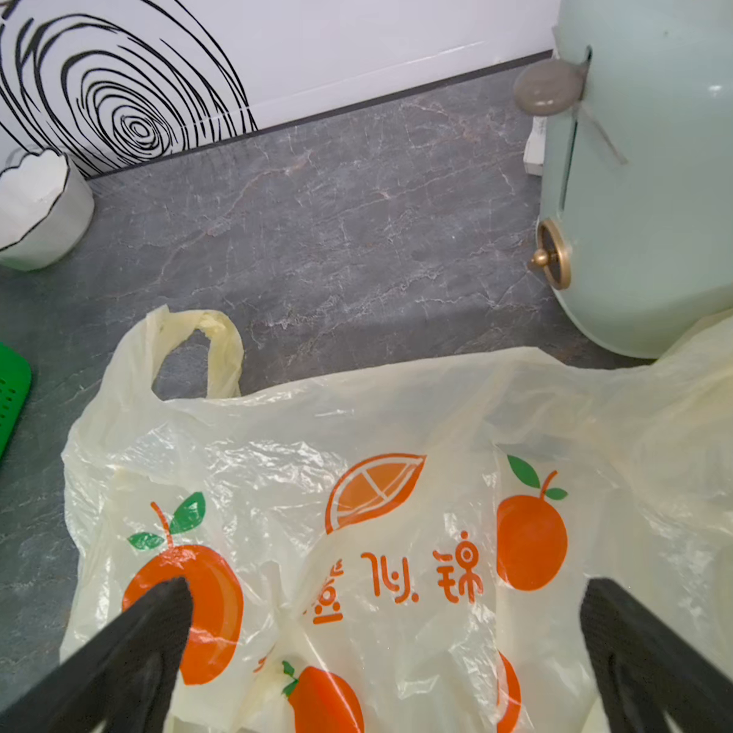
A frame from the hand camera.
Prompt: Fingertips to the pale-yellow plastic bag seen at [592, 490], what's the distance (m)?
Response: 0.171m.

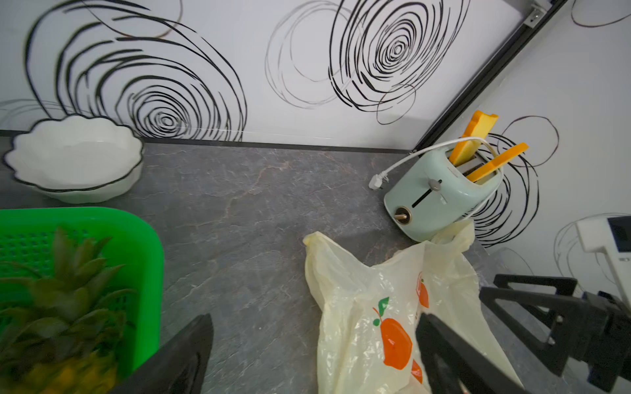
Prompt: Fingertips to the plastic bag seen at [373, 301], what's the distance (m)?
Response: 0.221m.

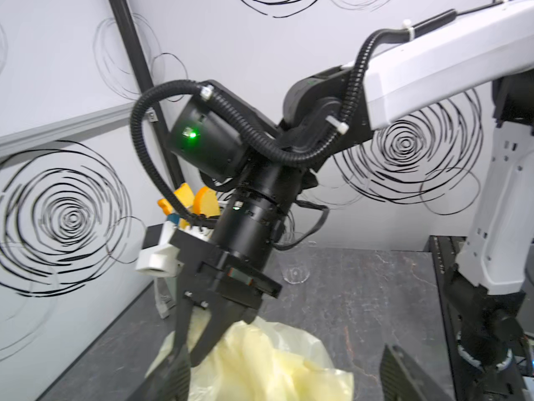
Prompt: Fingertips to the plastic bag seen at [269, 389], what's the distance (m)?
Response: 0.102m.

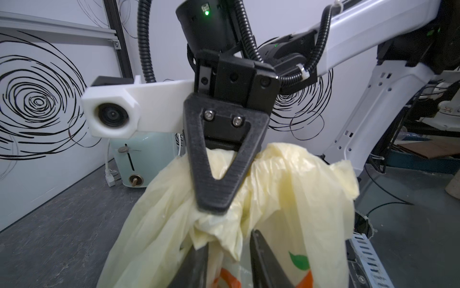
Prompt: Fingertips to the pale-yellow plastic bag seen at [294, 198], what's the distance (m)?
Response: 0.044m.

